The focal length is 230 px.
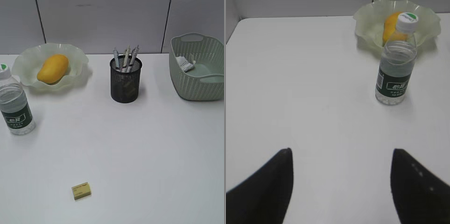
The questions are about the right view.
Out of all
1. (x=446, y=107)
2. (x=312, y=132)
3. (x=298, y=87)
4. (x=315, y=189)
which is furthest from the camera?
(x=298, y=87)

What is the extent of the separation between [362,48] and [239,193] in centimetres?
53.5

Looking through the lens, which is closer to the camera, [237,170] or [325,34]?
[237,170]

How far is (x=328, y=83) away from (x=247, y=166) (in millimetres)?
227

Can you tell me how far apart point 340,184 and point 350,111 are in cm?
14.3

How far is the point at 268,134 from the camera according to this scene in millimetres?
411

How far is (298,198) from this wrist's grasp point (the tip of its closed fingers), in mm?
245

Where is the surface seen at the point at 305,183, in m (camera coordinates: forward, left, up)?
(0.353, 0.050, -0.108)

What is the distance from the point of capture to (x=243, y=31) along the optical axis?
634mm

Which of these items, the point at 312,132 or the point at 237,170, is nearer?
the point at 237,170

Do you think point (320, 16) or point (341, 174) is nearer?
point (341, 174)

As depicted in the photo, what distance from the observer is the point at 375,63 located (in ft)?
1.747

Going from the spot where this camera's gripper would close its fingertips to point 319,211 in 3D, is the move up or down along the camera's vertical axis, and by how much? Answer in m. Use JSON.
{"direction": "down", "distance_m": 0.108}

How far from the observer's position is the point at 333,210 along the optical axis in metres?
0.328

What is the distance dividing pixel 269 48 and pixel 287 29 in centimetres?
9.4

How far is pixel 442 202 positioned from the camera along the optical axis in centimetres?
7.3

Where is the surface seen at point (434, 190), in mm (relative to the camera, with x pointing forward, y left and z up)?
(81, -33, -27)

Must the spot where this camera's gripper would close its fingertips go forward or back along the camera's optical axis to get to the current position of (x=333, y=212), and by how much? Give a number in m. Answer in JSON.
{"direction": "forward", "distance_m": 0.205}

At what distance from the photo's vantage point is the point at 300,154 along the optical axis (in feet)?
1.263

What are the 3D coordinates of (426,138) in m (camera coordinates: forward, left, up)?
(0.400, -0.152, -0.045)

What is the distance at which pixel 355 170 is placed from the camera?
0.365 m

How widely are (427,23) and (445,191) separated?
1.925ft

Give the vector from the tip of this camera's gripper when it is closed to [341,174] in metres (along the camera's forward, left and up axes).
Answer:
(0.240, -0.004, -0.066)

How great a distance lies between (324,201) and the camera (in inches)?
13.20

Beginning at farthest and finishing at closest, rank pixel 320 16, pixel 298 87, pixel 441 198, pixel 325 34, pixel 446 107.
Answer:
1. pixel 320 16
2. pixel 325 34
3. pixel 298 87
4. pixel 446 107
5. pixel 441 198

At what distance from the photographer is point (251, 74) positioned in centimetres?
51.5

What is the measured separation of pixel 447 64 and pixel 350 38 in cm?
24.5
